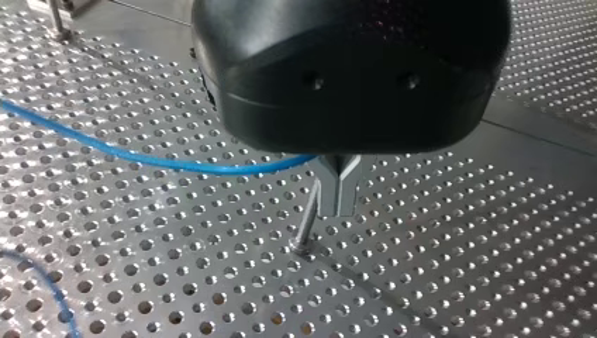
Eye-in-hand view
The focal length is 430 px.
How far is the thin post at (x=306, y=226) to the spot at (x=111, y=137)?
18 centimetres
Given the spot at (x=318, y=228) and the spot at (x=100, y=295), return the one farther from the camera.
the spot at (x=318, y=228)
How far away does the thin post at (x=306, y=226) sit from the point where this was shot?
29 centimetres
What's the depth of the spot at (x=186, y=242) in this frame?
30 centimetres
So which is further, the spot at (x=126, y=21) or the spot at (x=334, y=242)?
the spot at (x=126, y=21)
